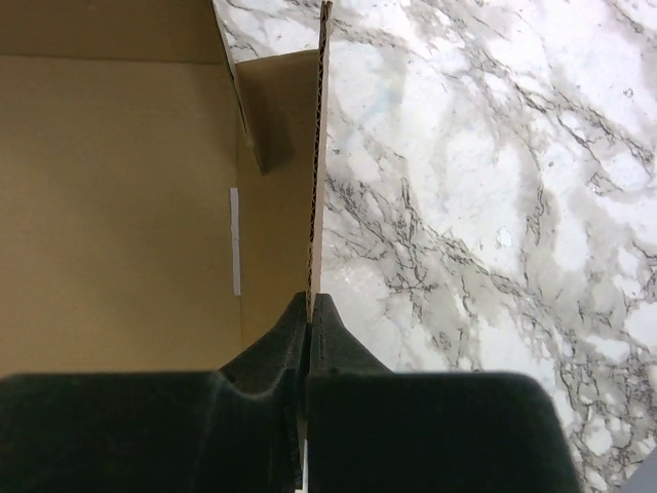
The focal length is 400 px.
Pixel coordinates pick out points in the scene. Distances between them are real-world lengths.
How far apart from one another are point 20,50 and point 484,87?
28.2 cm

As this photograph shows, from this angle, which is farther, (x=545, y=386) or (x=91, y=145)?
(x=545, y=386)

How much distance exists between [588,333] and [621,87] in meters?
0.187

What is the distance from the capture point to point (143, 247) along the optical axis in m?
0.234

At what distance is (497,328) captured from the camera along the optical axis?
29.1 centimetres

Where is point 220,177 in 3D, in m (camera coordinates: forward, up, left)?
(0.237, 0.043, 0.066)

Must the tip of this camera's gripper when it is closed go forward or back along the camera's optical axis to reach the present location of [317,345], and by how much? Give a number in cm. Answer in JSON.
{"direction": "back", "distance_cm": 5.6}

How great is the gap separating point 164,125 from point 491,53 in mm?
224

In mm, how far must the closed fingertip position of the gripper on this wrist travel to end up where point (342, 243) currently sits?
123

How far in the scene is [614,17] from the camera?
29.5cm

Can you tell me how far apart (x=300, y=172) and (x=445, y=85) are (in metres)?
0.122

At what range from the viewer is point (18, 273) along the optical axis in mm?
226

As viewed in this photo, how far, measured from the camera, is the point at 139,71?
22.5 cm

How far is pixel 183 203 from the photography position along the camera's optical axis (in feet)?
0.771

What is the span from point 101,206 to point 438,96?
22.6 cm

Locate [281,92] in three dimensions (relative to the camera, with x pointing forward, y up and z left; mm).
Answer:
(238, 93, 30)

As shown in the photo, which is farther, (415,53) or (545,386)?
(545,386)

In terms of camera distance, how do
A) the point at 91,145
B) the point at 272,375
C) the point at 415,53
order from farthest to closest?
the point at 415,53
the point at 91,145
the point at 272,375

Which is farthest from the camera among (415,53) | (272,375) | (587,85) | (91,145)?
(587,85)

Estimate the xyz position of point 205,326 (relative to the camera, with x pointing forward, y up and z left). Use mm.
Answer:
(242, -46, 76)

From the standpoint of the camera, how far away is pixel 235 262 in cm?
24.2

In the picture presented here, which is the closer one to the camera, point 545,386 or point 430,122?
point 430,122

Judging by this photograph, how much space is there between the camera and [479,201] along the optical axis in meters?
0.284

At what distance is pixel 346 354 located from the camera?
0.087 meters

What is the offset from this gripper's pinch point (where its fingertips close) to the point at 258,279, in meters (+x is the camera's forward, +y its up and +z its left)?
(0.095, 0.001, 0.039)

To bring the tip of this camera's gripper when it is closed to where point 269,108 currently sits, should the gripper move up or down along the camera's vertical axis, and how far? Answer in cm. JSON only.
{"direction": "up", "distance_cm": 10.3}

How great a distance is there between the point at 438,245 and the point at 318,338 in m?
0.200
